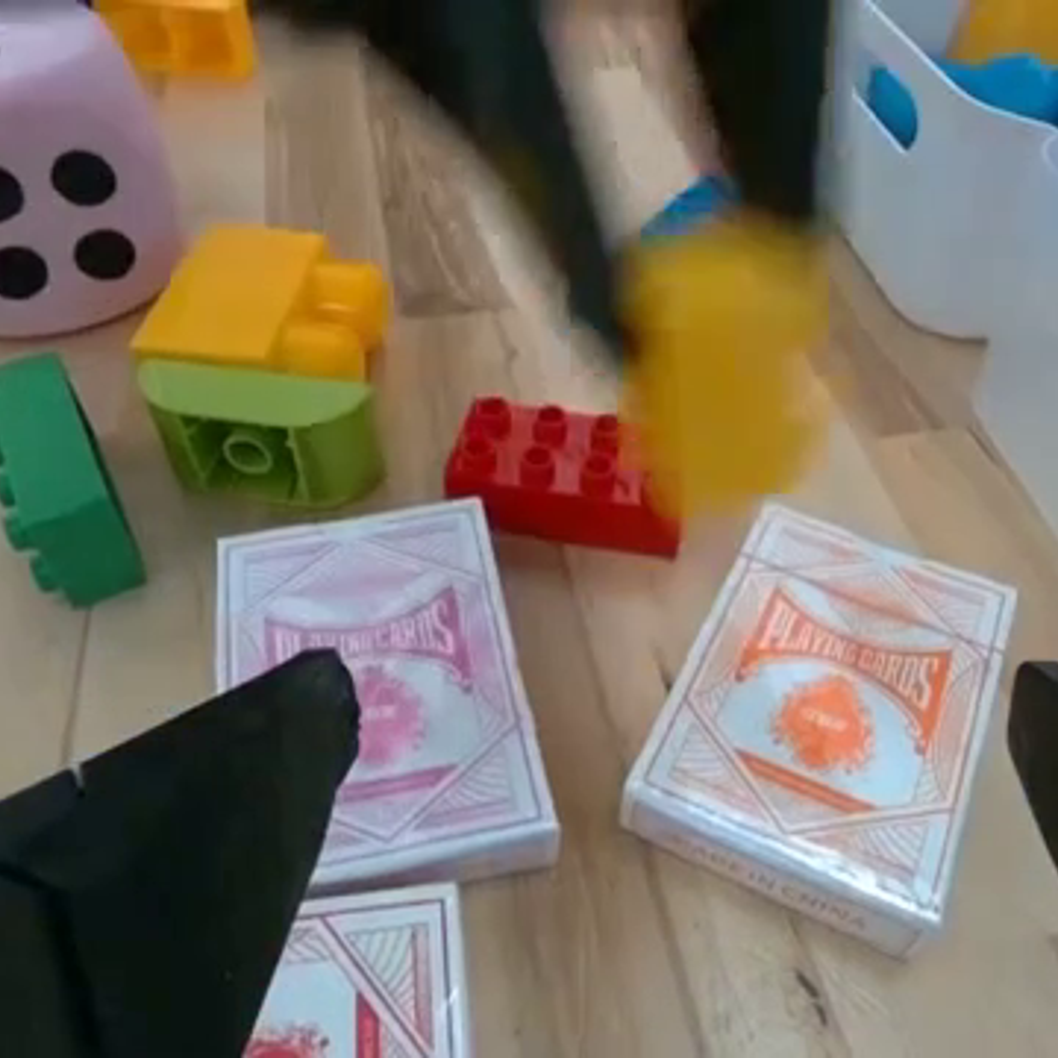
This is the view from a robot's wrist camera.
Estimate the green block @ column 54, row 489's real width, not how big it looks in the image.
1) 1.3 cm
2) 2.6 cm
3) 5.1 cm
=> 2) 2.6 cm
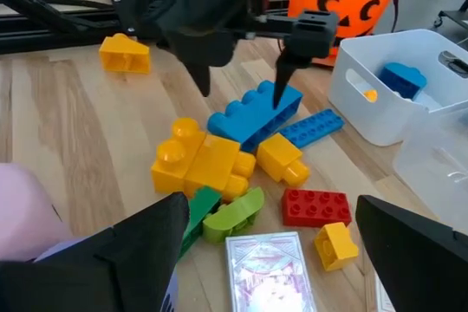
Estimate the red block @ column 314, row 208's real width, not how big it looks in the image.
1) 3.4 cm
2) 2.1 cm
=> 1) 3.4 cm
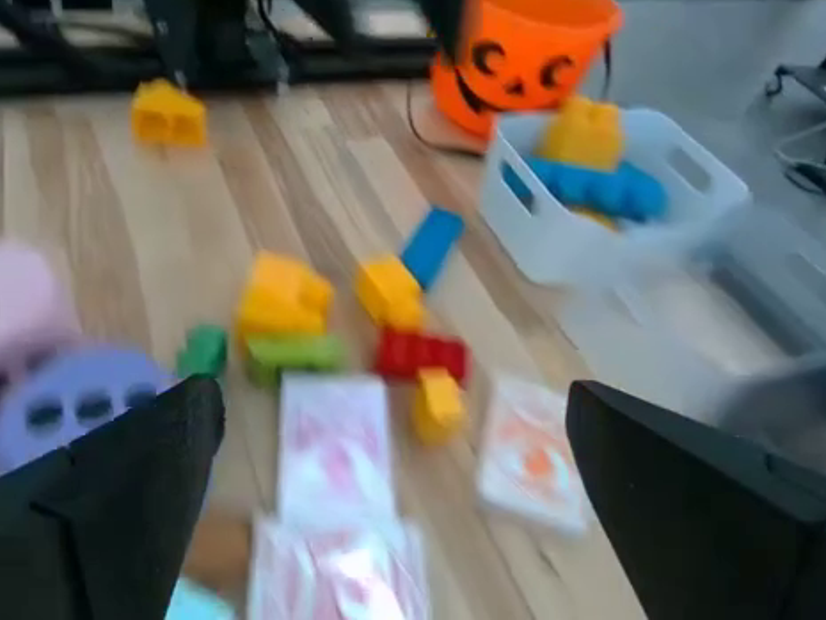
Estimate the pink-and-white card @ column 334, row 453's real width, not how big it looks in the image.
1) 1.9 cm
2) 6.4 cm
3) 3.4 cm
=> 2) 6.4 cm
